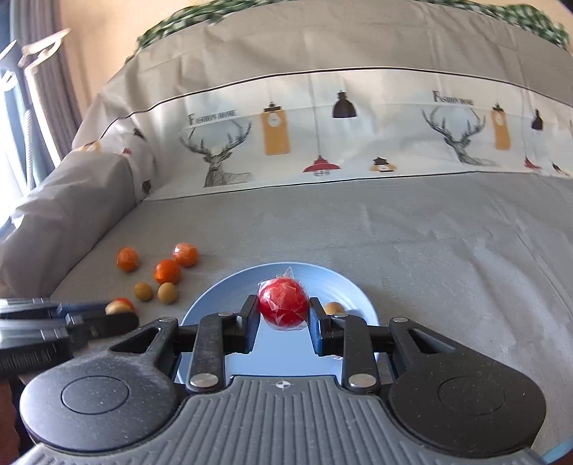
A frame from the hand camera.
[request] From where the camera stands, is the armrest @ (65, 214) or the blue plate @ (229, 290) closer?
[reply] blue plate
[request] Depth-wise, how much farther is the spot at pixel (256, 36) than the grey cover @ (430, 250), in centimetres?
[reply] 18.1
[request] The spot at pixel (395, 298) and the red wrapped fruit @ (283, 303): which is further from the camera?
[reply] spot at pixel (395, 298)
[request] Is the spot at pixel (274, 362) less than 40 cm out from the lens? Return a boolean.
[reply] True
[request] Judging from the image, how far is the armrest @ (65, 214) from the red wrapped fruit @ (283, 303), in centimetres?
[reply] 45.8
